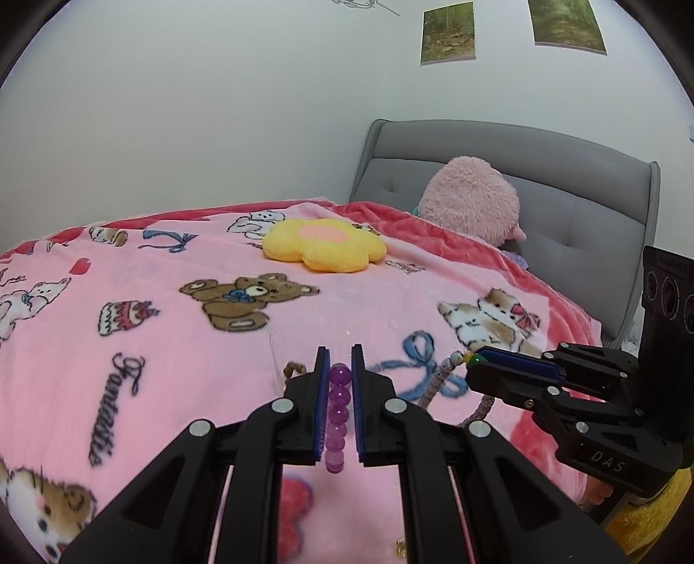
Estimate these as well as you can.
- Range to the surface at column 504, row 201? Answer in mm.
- 743 mm
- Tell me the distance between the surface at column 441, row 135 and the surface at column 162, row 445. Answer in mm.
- 1435 mm
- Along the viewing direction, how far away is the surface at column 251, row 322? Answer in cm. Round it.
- 36 cm
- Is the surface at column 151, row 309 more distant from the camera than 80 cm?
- No
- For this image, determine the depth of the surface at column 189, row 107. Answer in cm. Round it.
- 82 cm
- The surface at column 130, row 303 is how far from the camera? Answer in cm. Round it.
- 33 cm
